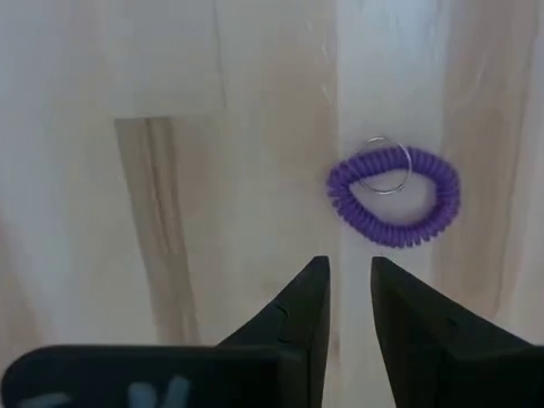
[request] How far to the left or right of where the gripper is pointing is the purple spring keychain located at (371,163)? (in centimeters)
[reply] 1.2 centimeters right
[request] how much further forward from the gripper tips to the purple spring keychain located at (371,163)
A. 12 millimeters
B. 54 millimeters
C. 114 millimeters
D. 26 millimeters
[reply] B
